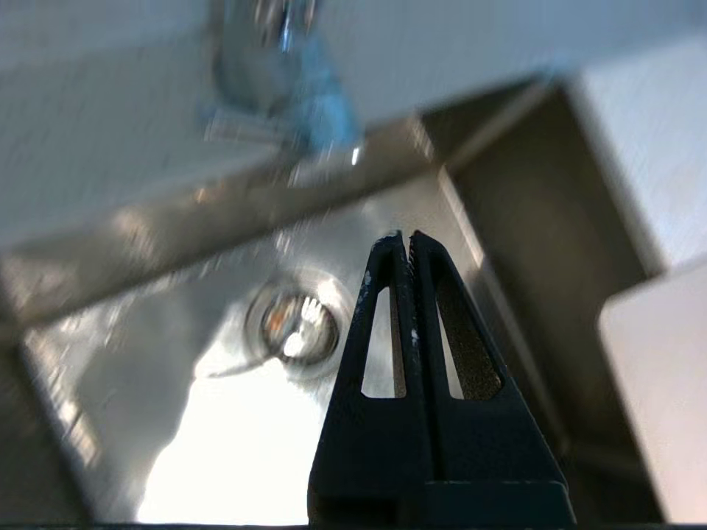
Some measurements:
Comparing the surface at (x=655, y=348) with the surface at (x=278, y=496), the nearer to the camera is the surface at (x=655, y=348).
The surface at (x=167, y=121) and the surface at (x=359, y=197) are 28.7 centimetres apart.
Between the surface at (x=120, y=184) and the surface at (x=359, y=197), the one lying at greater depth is the surface at (x=359, y=197).
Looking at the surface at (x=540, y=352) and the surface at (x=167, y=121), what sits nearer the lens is the surface at (x=167, y=121).
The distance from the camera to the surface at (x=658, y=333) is 39.5 centimetres.
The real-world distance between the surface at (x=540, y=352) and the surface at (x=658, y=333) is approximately 13.9 centimetres.
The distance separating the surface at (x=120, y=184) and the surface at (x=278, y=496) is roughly 35.4 centimetres.
